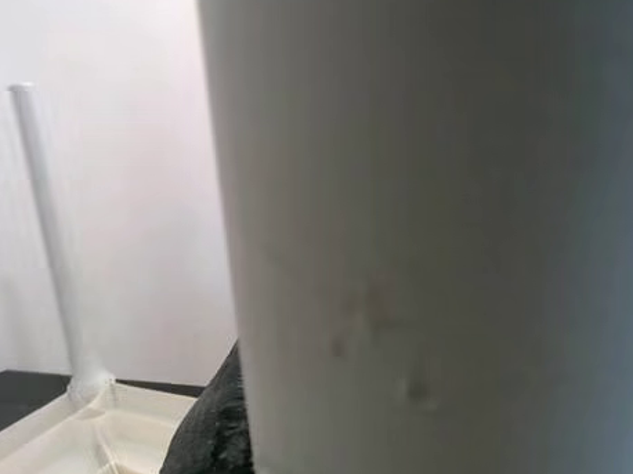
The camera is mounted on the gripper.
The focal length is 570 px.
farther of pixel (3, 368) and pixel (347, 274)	pixel (3, 368)
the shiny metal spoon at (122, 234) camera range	not found
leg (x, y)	(487, 248)
